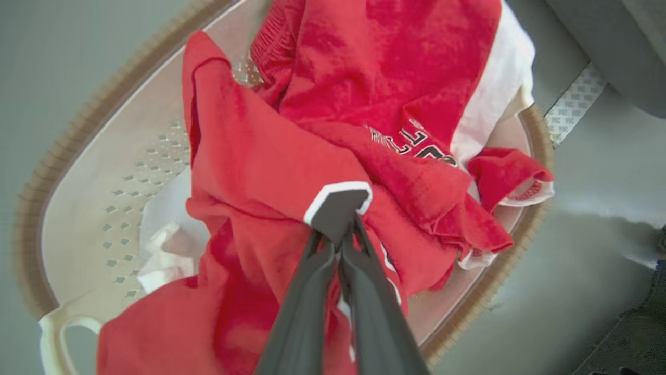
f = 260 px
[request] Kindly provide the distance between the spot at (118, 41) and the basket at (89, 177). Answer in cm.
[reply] Around 20.6 centimeters.
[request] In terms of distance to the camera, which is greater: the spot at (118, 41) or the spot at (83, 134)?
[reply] The spot at (118, 41).
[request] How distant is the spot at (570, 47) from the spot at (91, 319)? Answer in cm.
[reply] Around 53.7 centimeters.
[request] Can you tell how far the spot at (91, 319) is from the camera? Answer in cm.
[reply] Around 14.4 centimeters.
